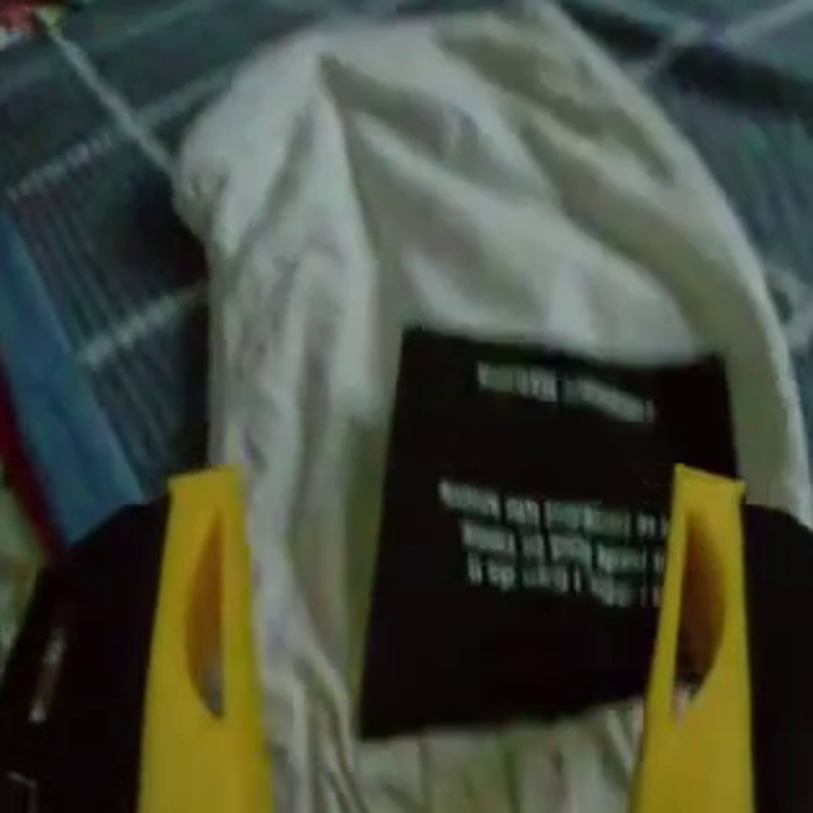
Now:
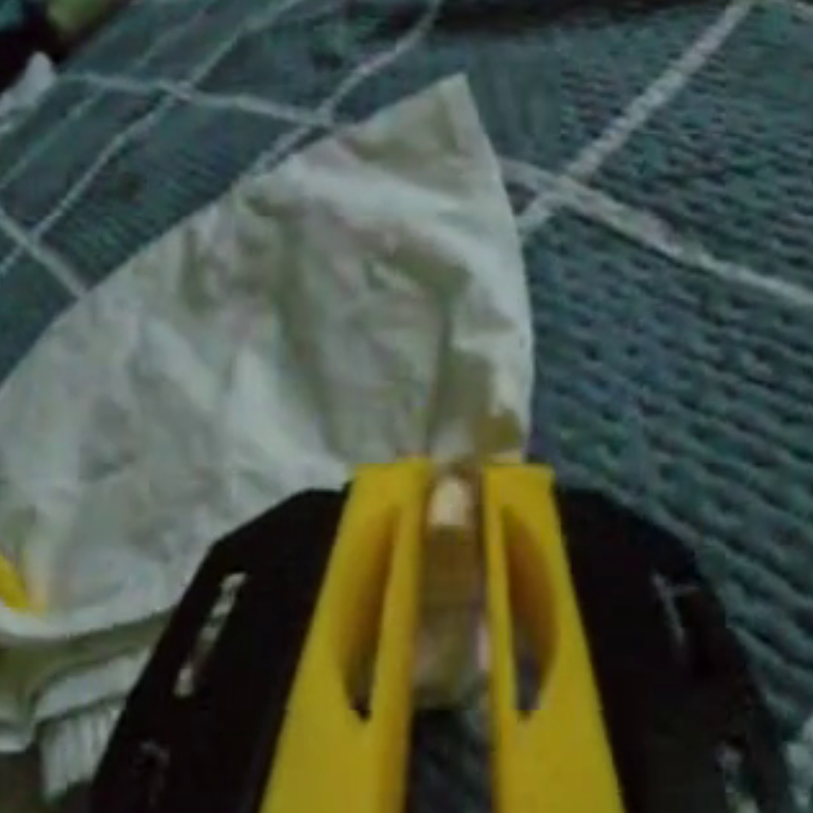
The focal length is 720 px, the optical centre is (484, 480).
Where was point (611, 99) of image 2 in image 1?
out of view
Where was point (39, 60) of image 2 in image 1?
out of view
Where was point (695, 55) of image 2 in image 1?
out of view
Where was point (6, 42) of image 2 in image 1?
out of view
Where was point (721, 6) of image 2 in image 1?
out of view
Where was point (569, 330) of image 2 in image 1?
out of view
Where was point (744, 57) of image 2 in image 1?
out of view
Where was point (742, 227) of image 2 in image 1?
out of view
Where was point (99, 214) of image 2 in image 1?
hidden
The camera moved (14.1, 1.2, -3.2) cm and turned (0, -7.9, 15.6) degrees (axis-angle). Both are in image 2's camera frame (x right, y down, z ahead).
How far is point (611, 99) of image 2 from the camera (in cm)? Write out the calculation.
In image 1: out of view, so can't triangulate
Depth ≈ 35.9 cm
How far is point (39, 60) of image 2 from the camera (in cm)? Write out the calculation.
In image 1: out of view, so can't triangulate
Depth ≈ 83.7 cm
